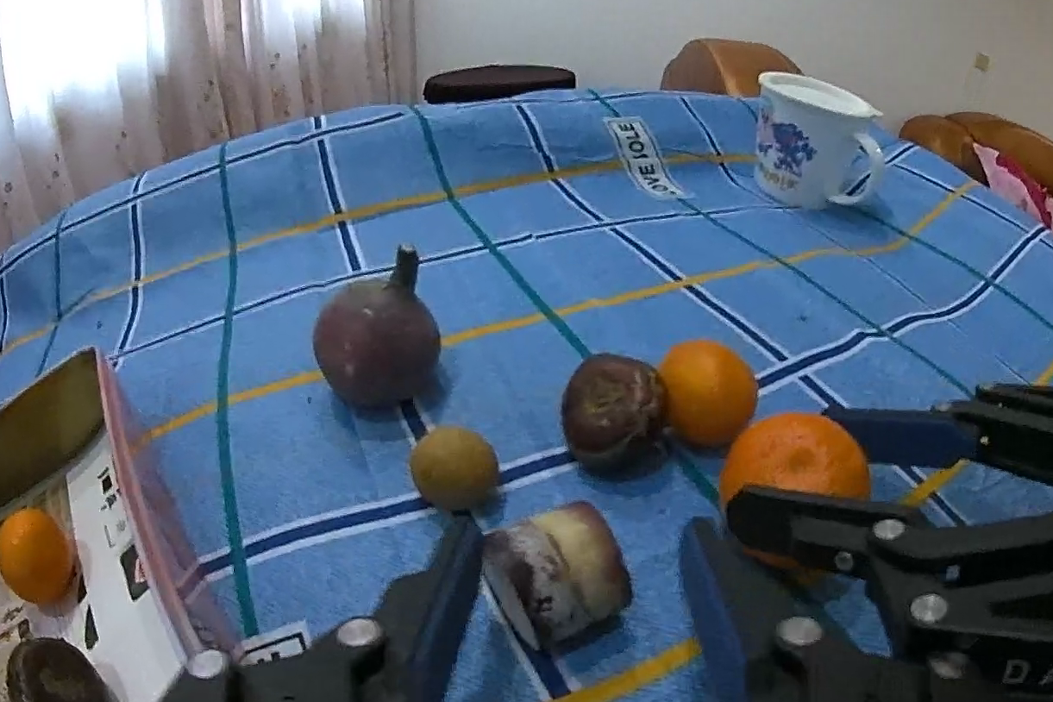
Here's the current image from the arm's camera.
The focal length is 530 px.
Operator: If a robot planned a grasp for the dark wrinkled fruit @ 613,413 assuming it was the size of the white mug, would it overestimate or underestimate the object's width?
Robot: overestimate
Operator: If the dark wrinkled fruit @ 613,413 stays put and the white mug is nudged sideways toward it, is the white mug nudged right or left?
Robot: left
Operator: Claim one says the dark wrinkled fruit @ 613,413 is the smaller object; claim two says the white mug is the smaller object. Which is wrong, claim one or claim two?
Robot: claim two
Operator: Which direction should a lid resting on the dark wrinkled fruit @ 613,413 be shifted in the image to cover the white mug instead, left or right?
Robot: right
